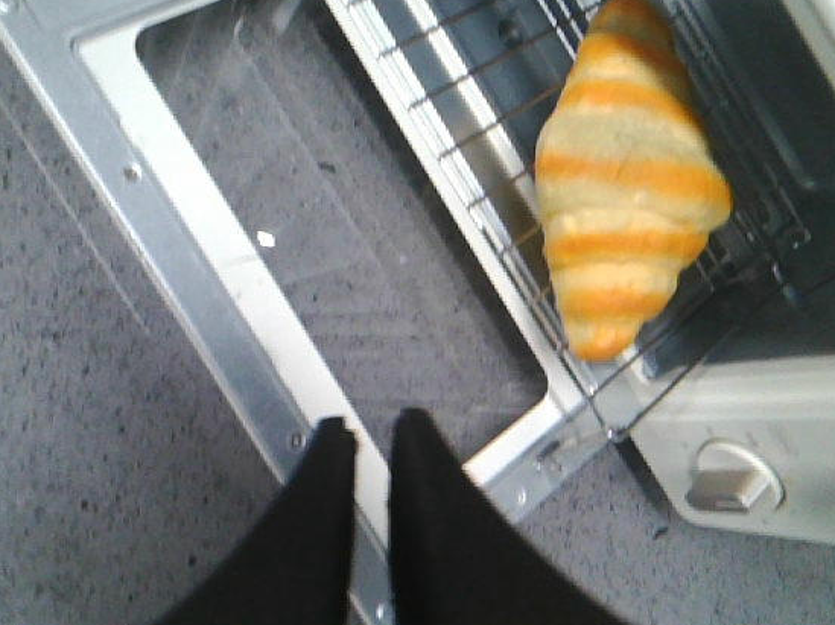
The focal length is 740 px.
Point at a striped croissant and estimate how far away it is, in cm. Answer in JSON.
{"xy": [634, 195], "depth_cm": 27.5}
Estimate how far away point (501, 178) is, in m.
0.342
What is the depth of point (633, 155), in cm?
27.3
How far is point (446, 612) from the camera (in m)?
0.066
